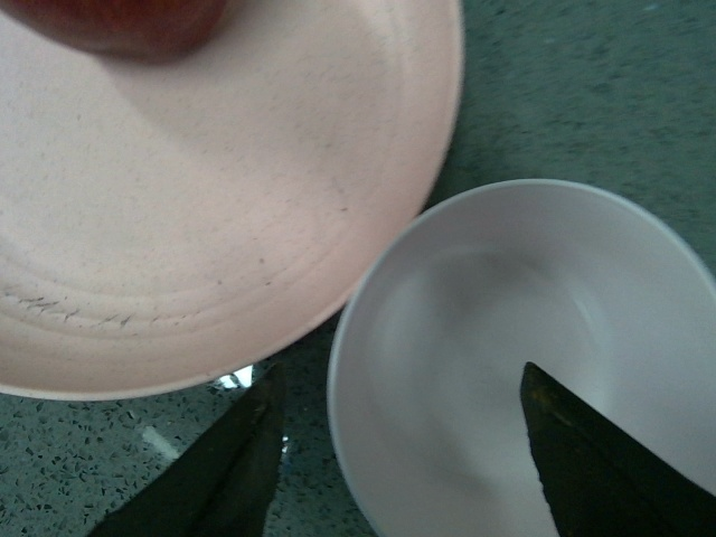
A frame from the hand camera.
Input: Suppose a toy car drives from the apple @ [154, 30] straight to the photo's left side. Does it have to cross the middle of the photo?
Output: no
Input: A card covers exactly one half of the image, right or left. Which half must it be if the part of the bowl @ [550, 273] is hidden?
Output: right
